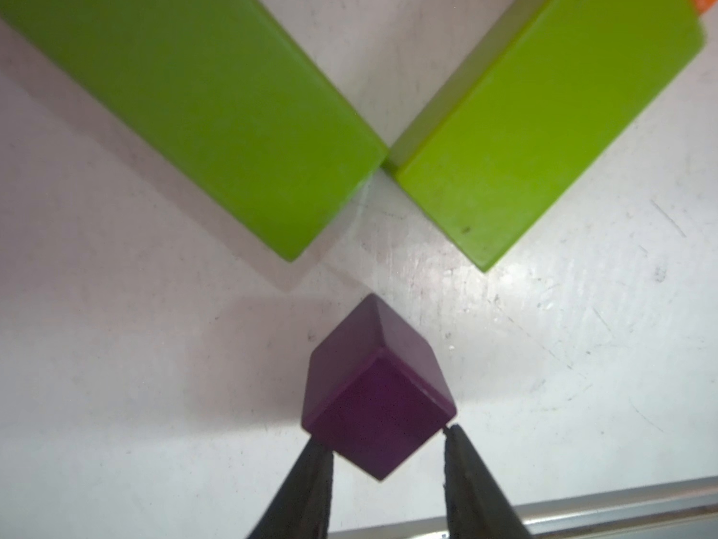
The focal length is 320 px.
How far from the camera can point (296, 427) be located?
0.117m

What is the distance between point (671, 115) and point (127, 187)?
15.3 cm

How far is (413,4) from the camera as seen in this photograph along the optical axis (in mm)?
75

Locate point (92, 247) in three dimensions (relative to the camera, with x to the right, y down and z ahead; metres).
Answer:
(-0.071, -0.006, 0.092)

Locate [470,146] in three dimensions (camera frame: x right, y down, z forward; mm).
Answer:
(23, -23, 63)

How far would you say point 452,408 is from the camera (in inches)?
3.27

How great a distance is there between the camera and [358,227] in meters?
0.094

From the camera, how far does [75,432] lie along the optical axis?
0.112 metres

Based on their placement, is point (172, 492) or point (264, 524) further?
point (172, 492)

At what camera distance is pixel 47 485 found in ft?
0.389

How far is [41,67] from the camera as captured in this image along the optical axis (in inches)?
3.02

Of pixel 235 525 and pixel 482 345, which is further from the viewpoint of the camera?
pixel 235 525

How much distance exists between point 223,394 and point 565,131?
0.118 metres

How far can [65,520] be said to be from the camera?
0.124 m

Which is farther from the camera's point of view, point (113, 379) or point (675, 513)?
point (675, 513)

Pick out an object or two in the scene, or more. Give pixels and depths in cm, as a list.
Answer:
- purple cube (377, 390): 7.9 cm
- table (72, 326): 9.9 cm

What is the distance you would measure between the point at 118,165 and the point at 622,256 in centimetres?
15.1
